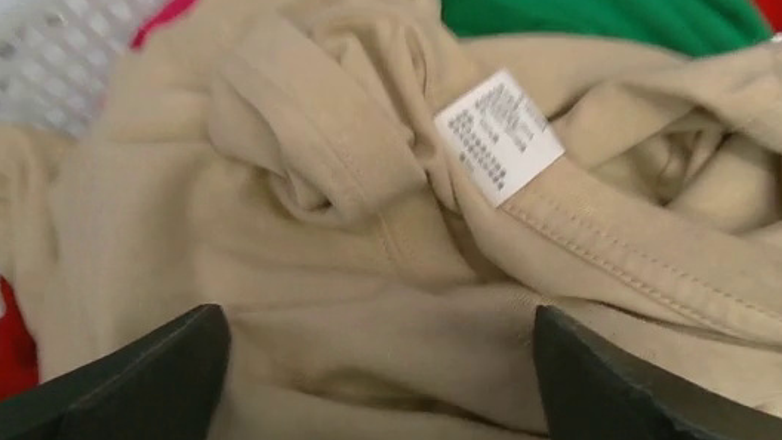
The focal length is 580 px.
So if I just push forward from here, do I pass within 1.6 cm of the tan cloth at (249, 220)? Yes or no? No.
Is the white basket at (22, 46) sitting left or right of the fingertips? For the white basket at (22, 46), it's left.
How far forward is the white basket at (22, 46), measured from the fingertips along where the gripper points? Estimated 11.0 cm.
Report the depth value at the tan cloth at (249, 220). Looks like 16.8 cm.
